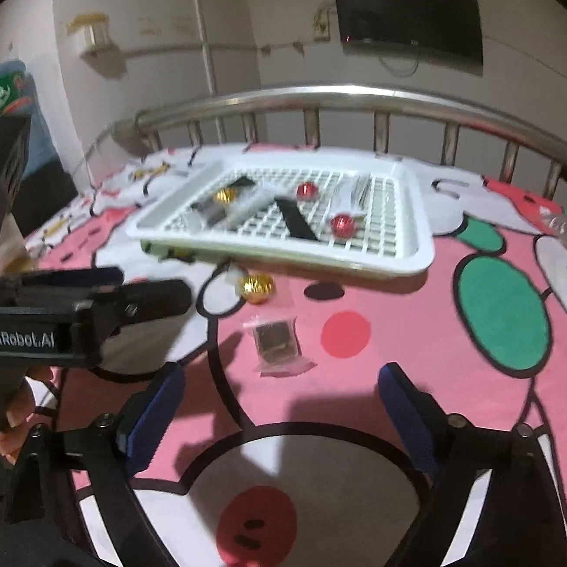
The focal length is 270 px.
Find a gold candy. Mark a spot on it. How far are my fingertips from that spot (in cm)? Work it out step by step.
Where the fingertips would meet: at (281, 365), depth ≈ 12.9 cm
Gold candy: at (256, 288), depth ≈ 20.7 cm
Ahead = object depth − fingertip depth = 20.7 − 12.9 = 7.8 cm
Right of the fingertips ≈ -1.9 cm
Down from the fingertips ≈ -3.9 cm
Distance = √(ahead² + right² + down²) = √(7.8² + (-1.9)² + (-3.9)²) = 8.9 cm
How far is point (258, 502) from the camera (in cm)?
11.3
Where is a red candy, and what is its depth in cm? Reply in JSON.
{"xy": [343, 227], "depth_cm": 23.4}
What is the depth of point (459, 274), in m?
0.212
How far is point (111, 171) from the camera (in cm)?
59.7
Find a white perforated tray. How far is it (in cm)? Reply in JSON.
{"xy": [391, 243], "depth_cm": 23.5}
